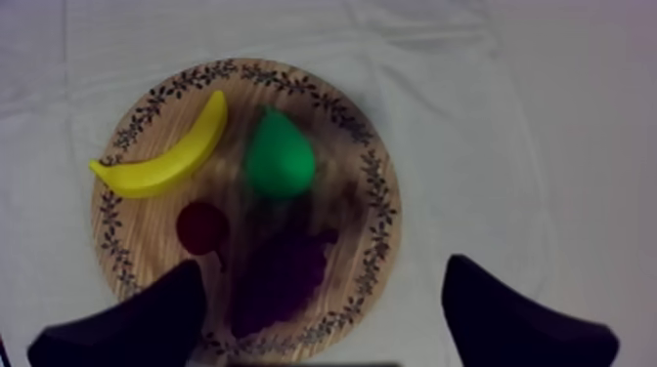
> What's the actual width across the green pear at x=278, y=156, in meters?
0.061 m
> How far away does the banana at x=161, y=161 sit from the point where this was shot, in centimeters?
30.6 cm
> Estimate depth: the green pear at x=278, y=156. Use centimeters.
31.5 cm
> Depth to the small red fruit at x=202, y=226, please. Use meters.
0.306 m
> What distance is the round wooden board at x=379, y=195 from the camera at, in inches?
14.9 in
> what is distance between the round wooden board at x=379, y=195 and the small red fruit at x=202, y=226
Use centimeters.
17.3 cm
